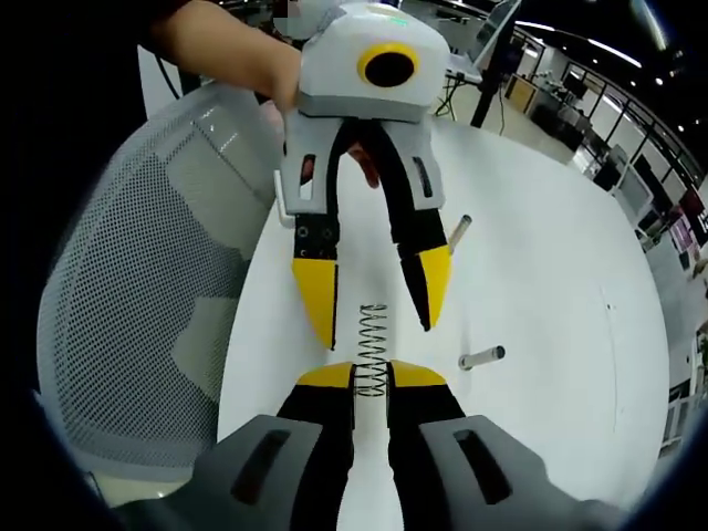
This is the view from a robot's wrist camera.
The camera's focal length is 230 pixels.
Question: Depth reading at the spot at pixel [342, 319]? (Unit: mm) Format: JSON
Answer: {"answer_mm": 212}

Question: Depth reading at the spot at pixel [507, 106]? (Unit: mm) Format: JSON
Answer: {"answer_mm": 3247}

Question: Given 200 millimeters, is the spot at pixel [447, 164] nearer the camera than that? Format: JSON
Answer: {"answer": false}

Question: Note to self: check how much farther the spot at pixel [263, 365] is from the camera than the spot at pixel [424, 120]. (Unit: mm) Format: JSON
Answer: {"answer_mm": 56}

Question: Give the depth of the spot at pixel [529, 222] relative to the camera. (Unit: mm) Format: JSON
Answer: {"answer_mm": 318}

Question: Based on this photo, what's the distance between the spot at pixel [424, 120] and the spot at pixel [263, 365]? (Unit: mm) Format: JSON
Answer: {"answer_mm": 228}

